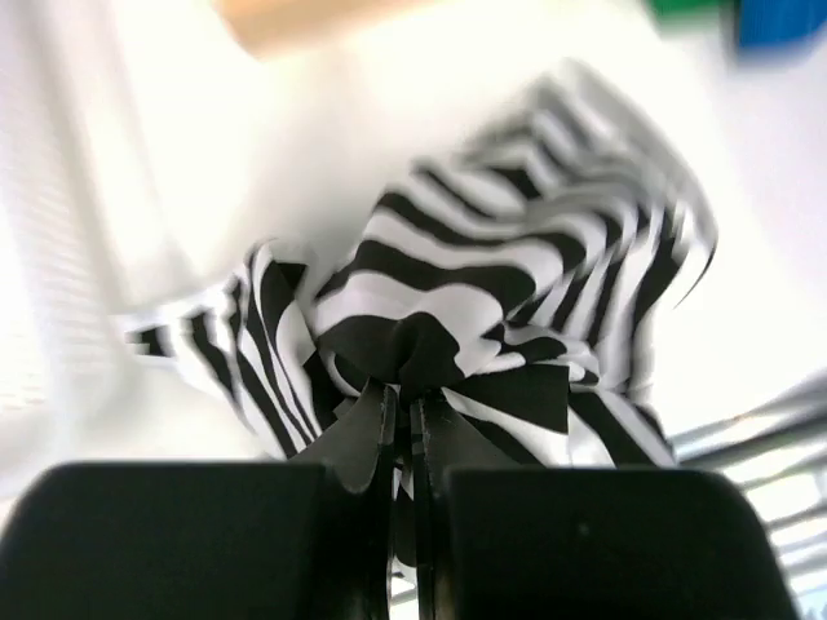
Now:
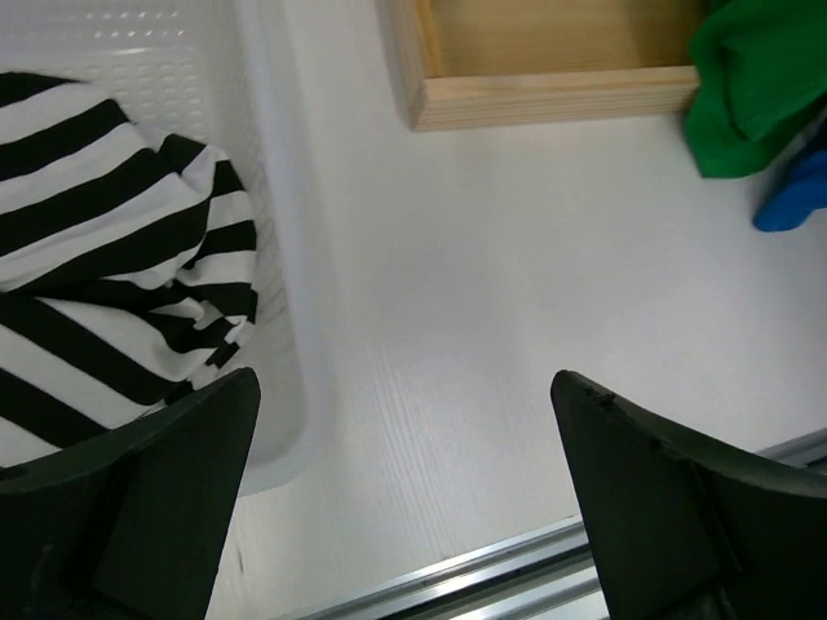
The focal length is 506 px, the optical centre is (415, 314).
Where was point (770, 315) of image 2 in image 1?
[765, 240]
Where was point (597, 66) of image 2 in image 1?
out of view
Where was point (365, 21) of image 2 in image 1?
out of view
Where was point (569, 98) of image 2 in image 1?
out of view
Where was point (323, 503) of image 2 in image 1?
hidden
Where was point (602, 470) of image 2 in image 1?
on the gripper
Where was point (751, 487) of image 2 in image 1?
on the gripper
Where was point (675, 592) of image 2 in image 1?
on the gripper
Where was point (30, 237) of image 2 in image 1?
out of view
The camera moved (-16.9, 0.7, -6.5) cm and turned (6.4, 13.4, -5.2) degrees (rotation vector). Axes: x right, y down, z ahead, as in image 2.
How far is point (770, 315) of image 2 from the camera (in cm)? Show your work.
In image 1: (765, 240)
Lens distortion: small
With the camera's turn undone = (765, 240) rotated by (-6.4, -13.4, 5.2) degrees = (613, 326)
Disparity in x = 613 − 770 = -157 px
Pixels from centre = 613 − 415 = 198 px
Depth = (focal length × move right − pixels from centre × move ahead) ÷ disparity = (506 × (-16.9) − 198 × (-6.5)) ÷ (-157) = (-8551.4 − (-1287)) ÷ (-157) = -7264.4 ÷ (-157) = 46.3 cm
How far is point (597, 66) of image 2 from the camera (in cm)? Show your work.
In image 1: out of view, so can't triangulate
Depth ≈ 45.3 cm
